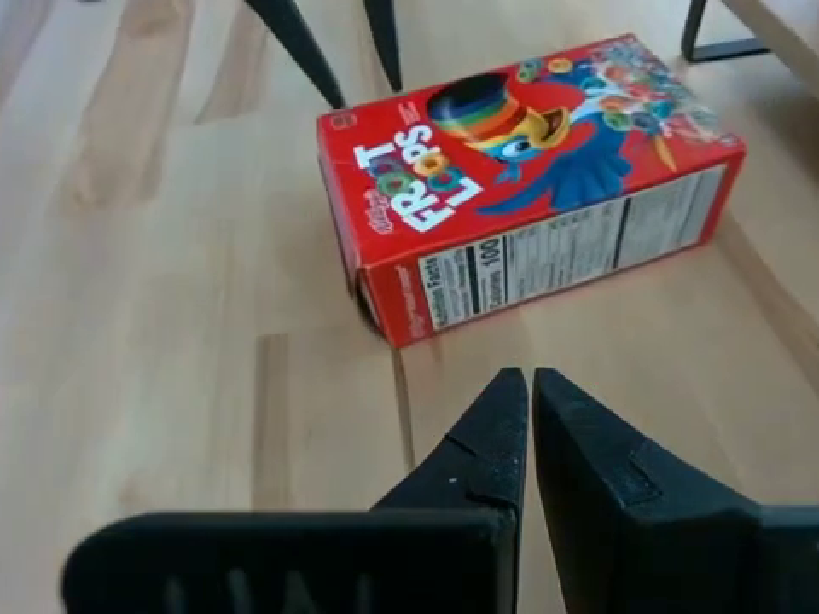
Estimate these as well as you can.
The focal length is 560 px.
is the box located at (x=533, y=176) thinner than 4 cm across
Yes or no?
Answer: no
Tell me the actual length of the box located at (x=533, y=176). Measure in centimeters. Leave out the unit.
Answer: 12.4
i need the depth for the box located at (x=533, y=176)
Measure in centimeters. Leave out the unit.
Answer: 16.7
